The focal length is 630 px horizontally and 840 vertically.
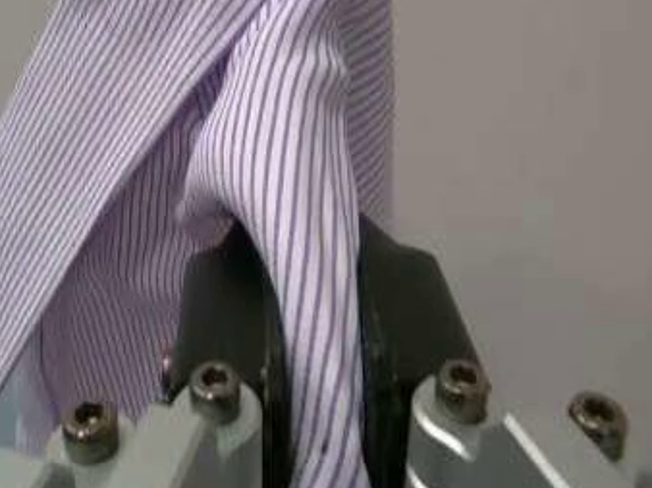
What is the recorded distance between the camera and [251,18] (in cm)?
12.9

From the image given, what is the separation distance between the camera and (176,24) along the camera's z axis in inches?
5.17

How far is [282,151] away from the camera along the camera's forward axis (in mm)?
119

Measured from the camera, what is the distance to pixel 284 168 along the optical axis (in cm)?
11.9

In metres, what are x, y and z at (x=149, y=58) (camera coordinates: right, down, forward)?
(-0.038, -0.030, 0.134)

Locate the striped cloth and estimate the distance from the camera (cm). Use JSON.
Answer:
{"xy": [284, 170], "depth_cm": 11.9}

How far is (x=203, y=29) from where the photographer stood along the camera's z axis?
5.11 inches

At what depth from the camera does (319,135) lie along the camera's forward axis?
0.12 meters

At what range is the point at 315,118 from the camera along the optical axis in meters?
0.12

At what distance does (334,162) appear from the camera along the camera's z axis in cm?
12.2
